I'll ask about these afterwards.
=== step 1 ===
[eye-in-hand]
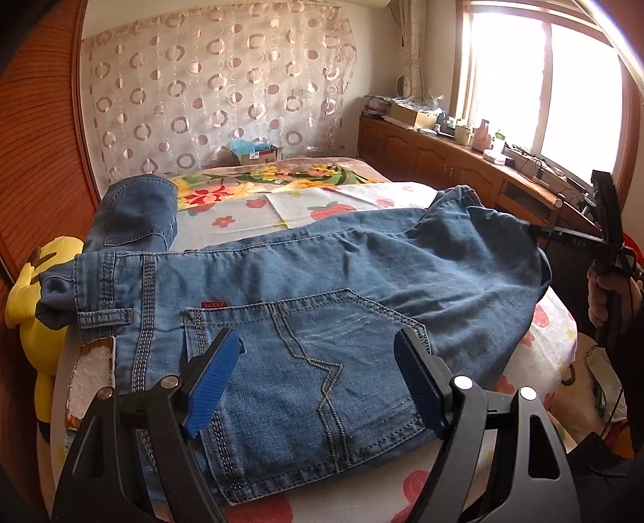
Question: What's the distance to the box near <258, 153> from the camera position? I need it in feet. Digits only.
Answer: 5.8

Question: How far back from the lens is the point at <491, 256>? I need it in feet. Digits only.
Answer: 0.9

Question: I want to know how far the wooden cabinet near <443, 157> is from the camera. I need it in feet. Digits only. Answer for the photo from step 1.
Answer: 4.5

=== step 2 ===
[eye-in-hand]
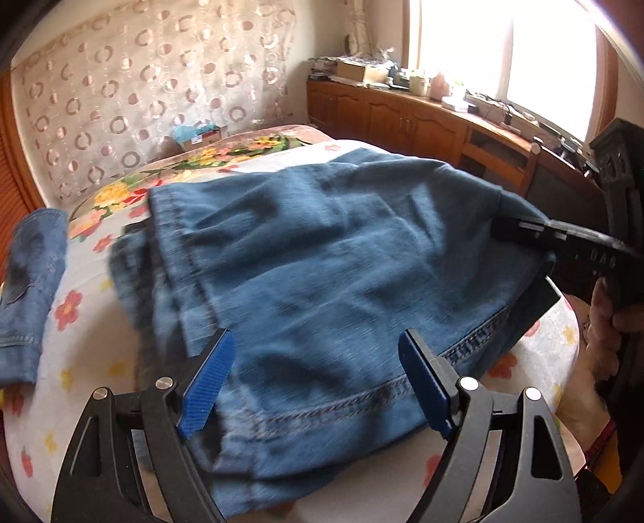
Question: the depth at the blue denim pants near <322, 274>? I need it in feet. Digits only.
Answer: 0.5

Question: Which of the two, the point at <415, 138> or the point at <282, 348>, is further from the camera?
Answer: point at <415, 138>

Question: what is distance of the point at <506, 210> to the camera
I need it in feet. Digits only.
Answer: 0.5

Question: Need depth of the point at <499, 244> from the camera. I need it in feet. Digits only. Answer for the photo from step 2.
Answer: 0.5

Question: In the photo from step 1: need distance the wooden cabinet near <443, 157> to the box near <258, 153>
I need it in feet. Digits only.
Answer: 4.5

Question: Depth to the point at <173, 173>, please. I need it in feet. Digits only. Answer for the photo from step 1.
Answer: 5.6

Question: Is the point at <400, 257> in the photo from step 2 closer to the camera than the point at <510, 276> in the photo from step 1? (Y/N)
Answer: Y

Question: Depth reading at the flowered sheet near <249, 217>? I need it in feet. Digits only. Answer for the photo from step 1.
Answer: 1.2

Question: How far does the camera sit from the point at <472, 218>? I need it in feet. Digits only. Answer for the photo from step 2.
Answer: 0.6

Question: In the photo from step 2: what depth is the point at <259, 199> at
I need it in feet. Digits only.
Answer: 0.6

